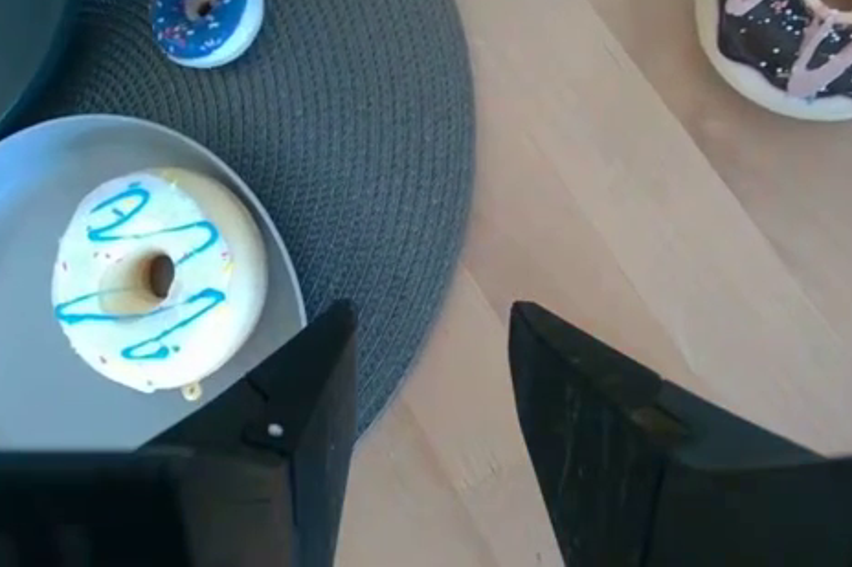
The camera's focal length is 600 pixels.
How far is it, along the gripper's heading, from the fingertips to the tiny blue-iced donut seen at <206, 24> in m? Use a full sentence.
The axial distance from the jaws to the tiny blue-iced donut seen at <206, 24> is 0.160 metres.
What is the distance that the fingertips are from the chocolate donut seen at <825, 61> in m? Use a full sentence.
The chocolate donut seen at <825, 61> is located 0.161 metres from the end effector's fingertips.
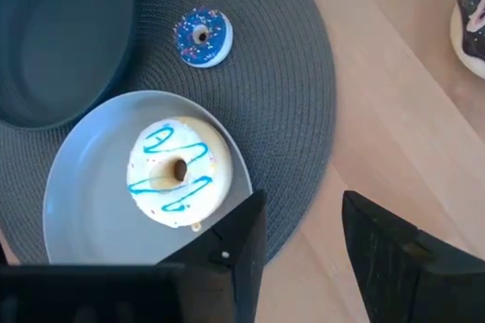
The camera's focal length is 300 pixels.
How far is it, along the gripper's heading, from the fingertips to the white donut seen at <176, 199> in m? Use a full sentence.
The axial distance from the jaws to the white donut seen at <176, 199> is 0.097 metres.
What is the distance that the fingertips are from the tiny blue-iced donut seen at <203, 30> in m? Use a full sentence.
The tiny blue-iced donut seen at <203, 30> is located 0.192 metres from the end effector's fingertips.
